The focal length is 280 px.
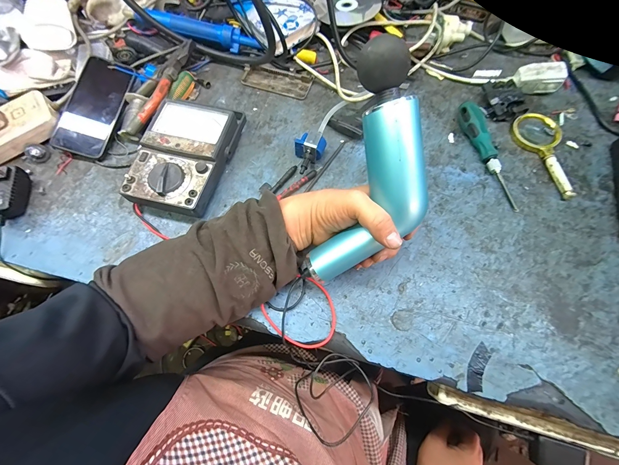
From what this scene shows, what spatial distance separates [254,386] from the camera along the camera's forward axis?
0.325 m

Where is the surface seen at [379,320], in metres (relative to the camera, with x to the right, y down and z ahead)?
(0.087, 0.109, 0.343)

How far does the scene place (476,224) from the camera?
38.5cm

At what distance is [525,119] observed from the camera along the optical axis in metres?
0.449

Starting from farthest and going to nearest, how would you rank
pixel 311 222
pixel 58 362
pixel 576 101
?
pixel 576 101
pixel 311 222
pixel 58 362

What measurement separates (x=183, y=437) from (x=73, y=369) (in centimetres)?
10.1

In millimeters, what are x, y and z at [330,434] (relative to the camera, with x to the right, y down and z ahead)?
(25, 237, 326)

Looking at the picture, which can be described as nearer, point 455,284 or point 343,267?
point 343,267

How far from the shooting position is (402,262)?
37.0 centimetres

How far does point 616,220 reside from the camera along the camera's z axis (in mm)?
387

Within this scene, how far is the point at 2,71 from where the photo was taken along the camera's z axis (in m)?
0.427

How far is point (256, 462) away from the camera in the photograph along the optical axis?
0.236 metres

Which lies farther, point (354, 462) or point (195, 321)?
point (354, 462)

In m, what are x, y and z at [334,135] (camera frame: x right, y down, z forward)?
(0.040, -0.158, 0.450)

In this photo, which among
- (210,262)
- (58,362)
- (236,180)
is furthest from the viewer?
(236,180)

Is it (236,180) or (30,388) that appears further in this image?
(236,180)

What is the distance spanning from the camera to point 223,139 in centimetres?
39.8

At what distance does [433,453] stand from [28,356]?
58.4cm

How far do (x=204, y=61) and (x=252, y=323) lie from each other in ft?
1.569

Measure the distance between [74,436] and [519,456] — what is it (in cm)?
130.5

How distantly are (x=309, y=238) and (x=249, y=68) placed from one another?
34.9cm

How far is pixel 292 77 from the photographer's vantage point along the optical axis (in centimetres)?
48.8

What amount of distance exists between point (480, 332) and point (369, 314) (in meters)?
0.134
